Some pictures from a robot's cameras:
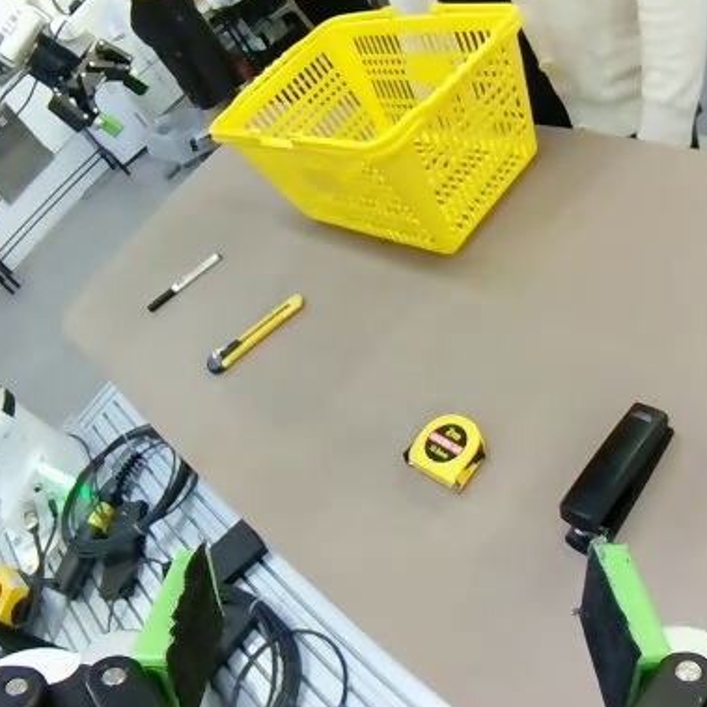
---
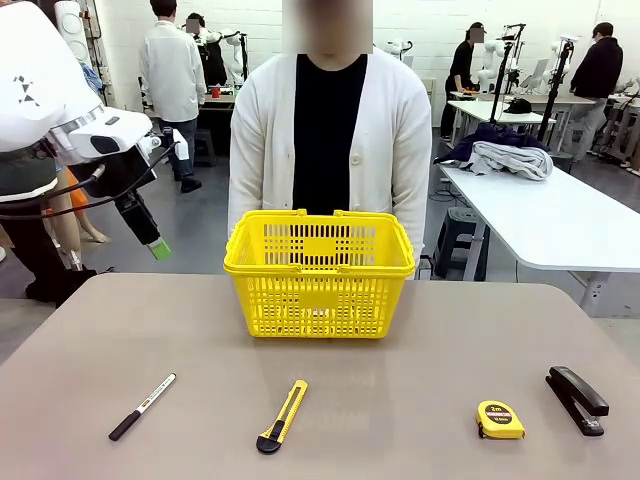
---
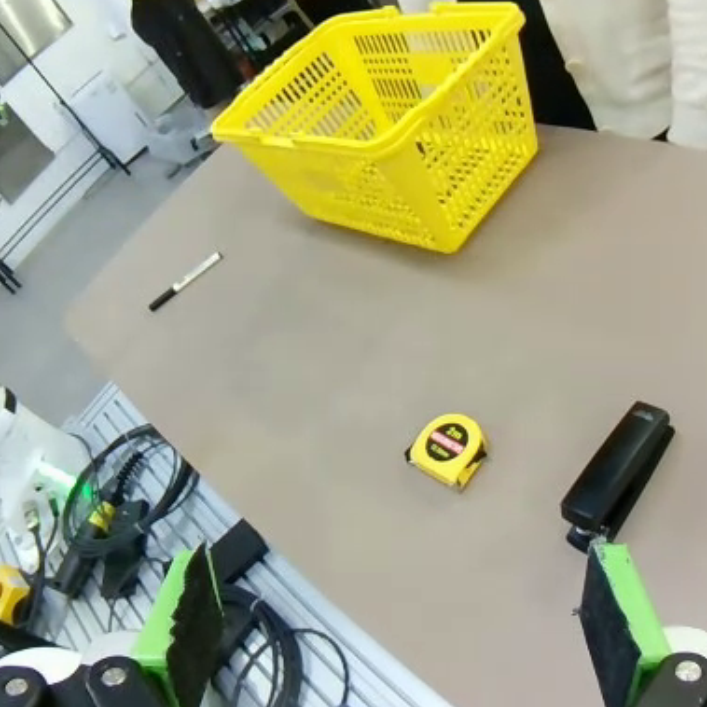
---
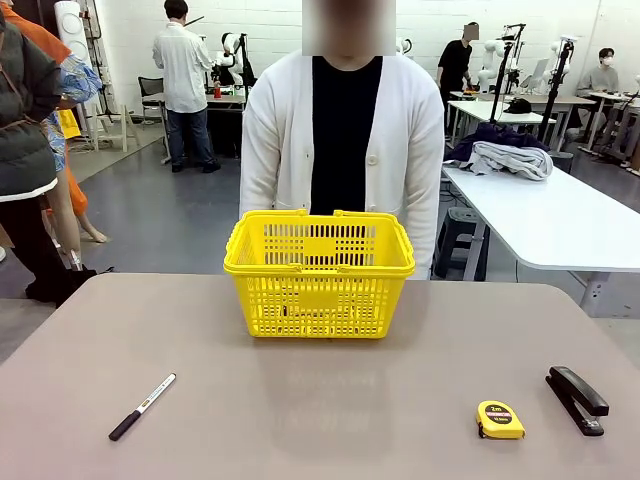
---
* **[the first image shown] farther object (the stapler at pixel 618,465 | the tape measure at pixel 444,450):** The tape measure.
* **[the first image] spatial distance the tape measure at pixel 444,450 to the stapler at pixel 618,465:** 15.8 centimeters.
